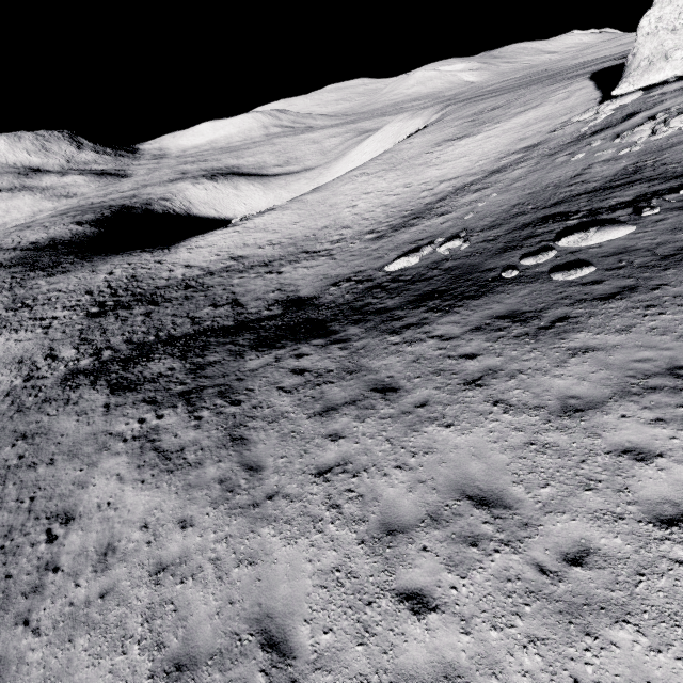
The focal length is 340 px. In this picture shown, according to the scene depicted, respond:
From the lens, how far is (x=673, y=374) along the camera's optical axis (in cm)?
625

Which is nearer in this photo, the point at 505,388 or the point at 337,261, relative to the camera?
the point at 505,388

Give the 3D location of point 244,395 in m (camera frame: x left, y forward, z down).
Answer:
(3.60, 12.73, 2.01)

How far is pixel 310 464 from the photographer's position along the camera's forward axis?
834 cm

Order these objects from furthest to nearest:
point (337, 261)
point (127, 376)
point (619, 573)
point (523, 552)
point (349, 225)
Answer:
point (349, 225)
point (337, 261)
point (127, 376)
point (523, 552)
point (619, 573)

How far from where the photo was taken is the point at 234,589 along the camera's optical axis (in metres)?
6.52

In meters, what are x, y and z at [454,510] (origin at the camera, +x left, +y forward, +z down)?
(-1.97, 5.98, 2.96)

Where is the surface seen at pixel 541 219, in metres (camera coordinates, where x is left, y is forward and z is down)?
(-9.21, 15.73, -5.63)

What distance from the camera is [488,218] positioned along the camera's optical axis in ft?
64.1

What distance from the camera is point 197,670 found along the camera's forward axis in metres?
5.64

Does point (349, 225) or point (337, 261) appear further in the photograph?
point (349, 225)

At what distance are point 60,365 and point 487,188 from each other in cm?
3236

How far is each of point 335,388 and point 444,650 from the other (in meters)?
6.77

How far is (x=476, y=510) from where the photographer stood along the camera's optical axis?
5.83 metres

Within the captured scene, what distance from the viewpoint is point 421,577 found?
537cm

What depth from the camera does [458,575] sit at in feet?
17.0

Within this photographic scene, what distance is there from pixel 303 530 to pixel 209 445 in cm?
518

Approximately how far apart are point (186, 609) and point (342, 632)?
334cm

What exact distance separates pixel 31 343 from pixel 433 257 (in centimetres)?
3235

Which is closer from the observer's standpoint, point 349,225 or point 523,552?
point 523,552

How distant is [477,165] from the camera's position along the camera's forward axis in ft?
102

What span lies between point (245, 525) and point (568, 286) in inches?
420

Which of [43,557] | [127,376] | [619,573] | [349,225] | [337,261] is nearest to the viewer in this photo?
[619,573]
